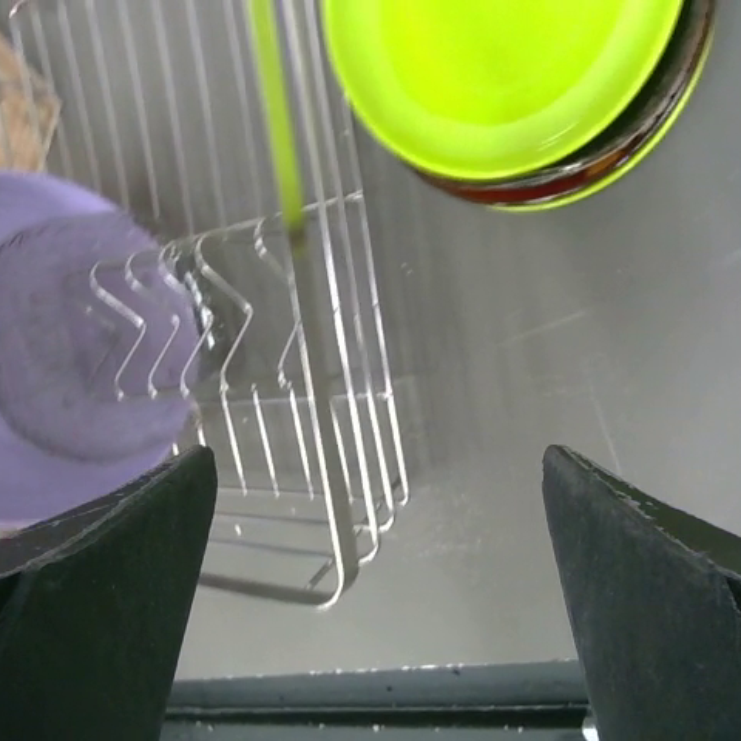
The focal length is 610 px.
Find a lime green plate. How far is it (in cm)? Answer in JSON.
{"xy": [477, 88], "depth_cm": 26.5}
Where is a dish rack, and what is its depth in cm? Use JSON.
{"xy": [158, 130], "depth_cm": 41.9}
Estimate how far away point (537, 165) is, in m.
0.256
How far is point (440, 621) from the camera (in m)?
0.380
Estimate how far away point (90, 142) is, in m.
0.456
